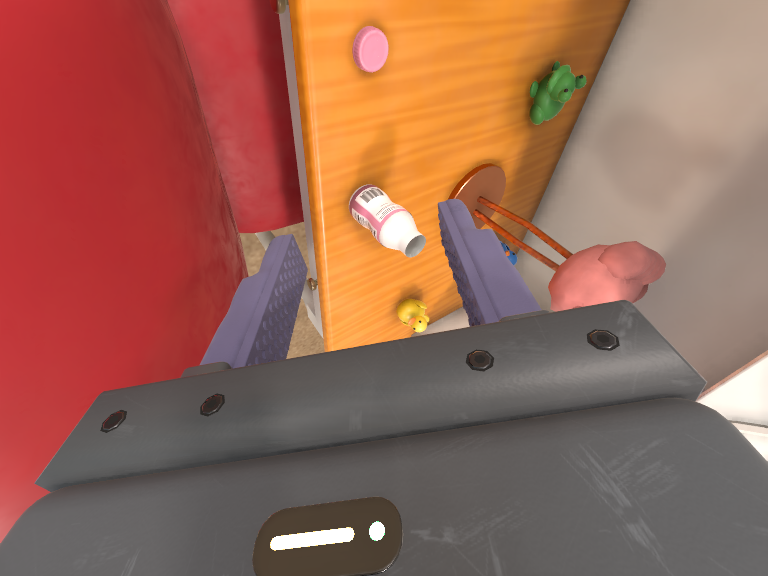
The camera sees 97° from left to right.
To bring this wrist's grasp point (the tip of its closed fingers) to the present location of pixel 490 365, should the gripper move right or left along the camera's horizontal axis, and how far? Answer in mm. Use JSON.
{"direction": "right", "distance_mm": 25}

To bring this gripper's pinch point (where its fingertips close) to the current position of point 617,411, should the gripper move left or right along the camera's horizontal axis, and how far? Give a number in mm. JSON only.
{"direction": "right", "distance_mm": 40}

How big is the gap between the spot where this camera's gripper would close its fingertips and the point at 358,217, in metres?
0.251

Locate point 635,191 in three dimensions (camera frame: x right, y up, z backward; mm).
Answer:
(409, 157, -553)

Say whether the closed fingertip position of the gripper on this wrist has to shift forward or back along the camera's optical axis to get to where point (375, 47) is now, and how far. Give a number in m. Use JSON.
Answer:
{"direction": "forward", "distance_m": 0.149}

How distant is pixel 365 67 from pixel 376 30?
28mm

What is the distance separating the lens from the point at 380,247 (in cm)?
49.2

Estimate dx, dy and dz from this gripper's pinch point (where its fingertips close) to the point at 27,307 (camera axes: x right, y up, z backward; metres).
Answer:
(-0.167, -0.032, -0.015)

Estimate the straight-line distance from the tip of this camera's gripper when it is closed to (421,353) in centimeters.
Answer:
9.5

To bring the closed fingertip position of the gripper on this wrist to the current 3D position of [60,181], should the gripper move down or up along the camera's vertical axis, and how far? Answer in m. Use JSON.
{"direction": "up", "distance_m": 0.031}

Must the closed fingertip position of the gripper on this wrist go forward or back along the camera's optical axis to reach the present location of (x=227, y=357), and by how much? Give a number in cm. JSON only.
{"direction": "back", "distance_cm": 5.9}

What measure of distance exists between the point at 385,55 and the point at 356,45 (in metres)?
0.029

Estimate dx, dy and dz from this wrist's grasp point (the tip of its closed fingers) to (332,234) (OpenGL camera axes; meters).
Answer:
(-0.057, 0.044, -0.271)

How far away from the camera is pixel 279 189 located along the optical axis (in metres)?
0.622

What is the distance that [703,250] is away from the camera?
1.671ft

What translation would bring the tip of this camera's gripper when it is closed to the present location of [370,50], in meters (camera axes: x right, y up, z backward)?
(-0.005, 0.186, -0.148)

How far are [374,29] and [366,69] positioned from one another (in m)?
0.030

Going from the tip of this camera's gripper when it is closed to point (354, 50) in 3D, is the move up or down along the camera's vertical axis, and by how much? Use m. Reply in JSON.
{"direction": "up", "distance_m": 0.185}

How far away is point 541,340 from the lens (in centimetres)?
6.0

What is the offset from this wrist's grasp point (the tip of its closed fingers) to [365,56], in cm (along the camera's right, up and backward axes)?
(-1.0, 18.2, -14.9)
